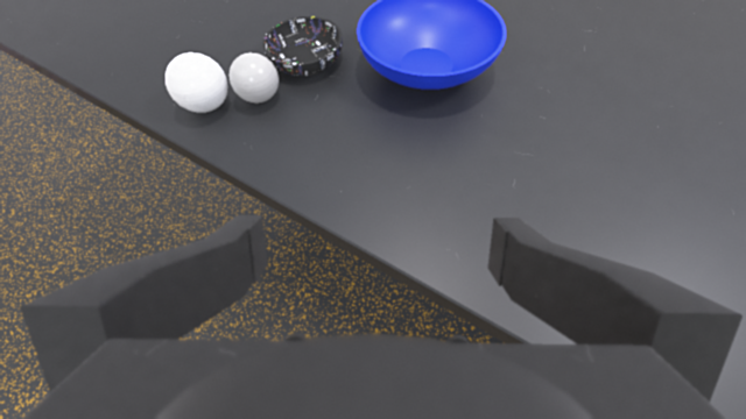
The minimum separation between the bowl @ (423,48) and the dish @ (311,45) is 2.9 centimetres.
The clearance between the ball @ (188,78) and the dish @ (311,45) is 6.0 centimetres.
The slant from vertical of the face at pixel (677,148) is 90°.
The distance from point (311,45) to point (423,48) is 15.7 centimetres.
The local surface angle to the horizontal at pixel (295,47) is 2°.
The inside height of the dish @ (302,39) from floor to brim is 2.4 centimetres.
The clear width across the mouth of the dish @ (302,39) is 9.9 centimetres.
